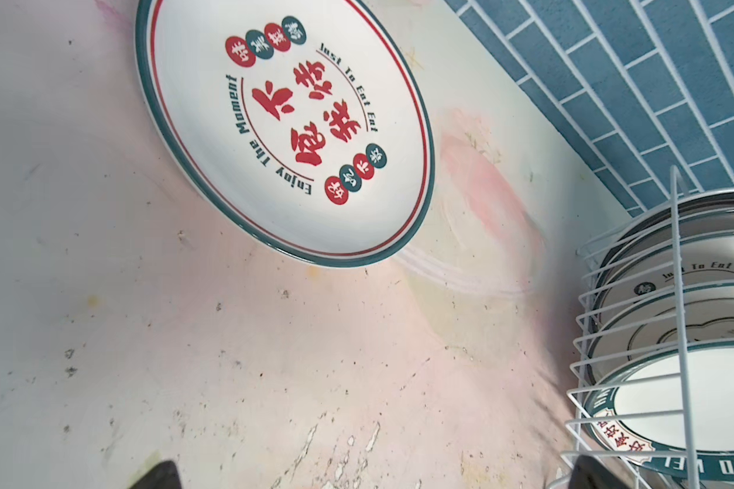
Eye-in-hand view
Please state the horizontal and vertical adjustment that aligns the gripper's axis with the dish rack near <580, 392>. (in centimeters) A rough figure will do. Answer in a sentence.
It's 19 cm to the right and 17 cm down.
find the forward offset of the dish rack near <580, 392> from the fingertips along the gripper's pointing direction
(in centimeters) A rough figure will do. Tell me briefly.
19 cm along the approach axis.
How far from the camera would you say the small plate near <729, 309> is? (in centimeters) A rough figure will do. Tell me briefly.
31 cm or so.
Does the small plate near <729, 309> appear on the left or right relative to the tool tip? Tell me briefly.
Looks like right.
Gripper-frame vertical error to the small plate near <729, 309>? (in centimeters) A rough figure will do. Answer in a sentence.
It's 9 cm down in the gripper's frame.
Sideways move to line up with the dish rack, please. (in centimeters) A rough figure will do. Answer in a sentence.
That's 19 cm to the right.
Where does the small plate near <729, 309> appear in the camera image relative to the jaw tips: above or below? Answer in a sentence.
In the camera image, the small plate near <729, 309> is above the jaw tips.
